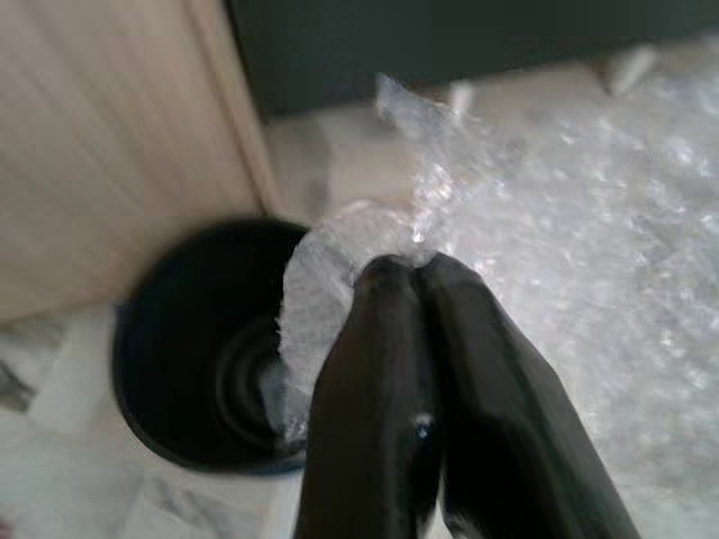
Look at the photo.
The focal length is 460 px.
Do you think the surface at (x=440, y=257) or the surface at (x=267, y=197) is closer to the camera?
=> surface at (x=440, y=257)
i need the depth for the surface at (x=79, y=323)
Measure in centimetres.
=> 81.0
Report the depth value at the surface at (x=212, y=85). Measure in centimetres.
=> 38.8
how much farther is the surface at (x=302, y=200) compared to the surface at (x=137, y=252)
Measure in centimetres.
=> 23.0
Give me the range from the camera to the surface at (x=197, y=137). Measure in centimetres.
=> 44.0
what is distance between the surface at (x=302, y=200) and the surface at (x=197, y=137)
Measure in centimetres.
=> 40.9
